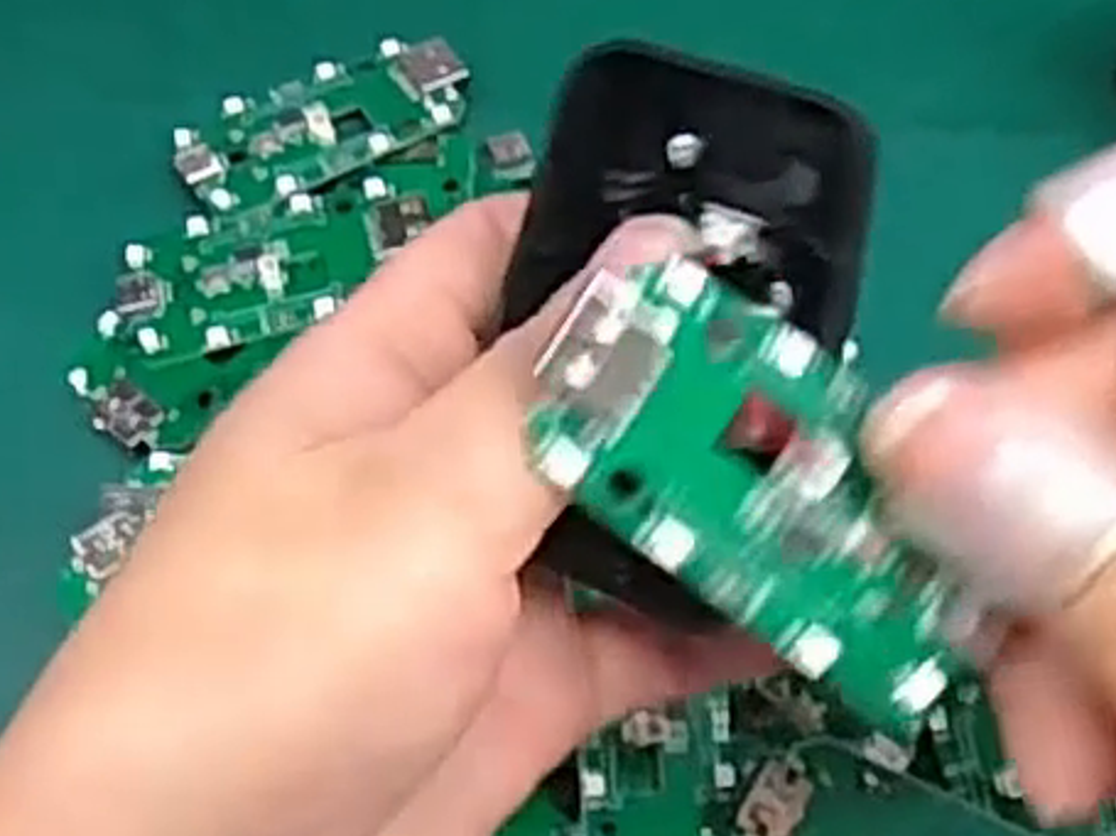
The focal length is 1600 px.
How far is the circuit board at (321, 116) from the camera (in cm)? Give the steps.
Opposite edges: (179, 179), (469, 70)
Actual size ~ 6.7 cm
Size in the image = sqrt((469 - 179)**2 + (179 - 70)**2) = 310 px
Depth = focal length * actual size / size in the image = 1600 * 6.7 / 310 = 34.6 cm
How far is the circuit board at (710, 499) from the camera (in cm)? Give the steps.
Opposite edges: (546, 348), (968, 660)
Actual size ~ 6.1 cm
Size in the image = sqrt((968 - 546)**2 + (660 - 348)**2) = 525 px
Depth = focal length * actual size / size in the image = 1600 * 6.1 / 525 = 18.6 cm
